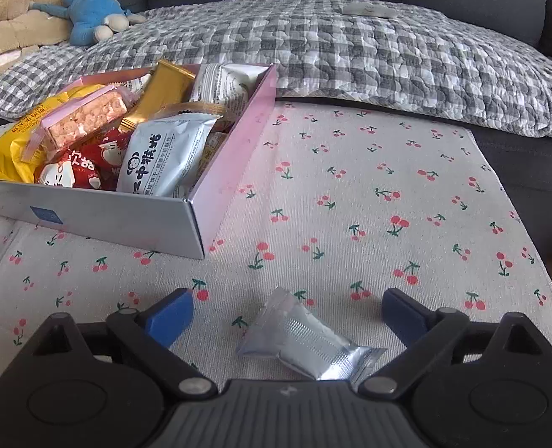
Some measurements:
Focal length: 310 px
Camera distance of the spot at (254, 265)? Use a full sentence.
The spot at (254, 265) sits 16.9 cm from the camera.
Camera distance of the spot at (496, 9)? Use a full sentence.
The spot at (496, 9) sits 51.2 cm from the camera.
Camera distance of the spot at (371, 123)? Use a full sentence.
The spot at (371, 123) sits 27.9 cm from the camera.
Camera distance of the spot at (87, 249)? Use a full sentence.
The spot at (87, 249) sits 17.9 cm from the camera.
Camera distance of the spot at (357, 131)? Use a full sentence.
The spot at (357, 131) sits 26.6 cm from the camera.
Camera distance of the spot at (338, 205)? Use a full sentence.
The spot at (338, 205) sits 20.0 cm from the camera.
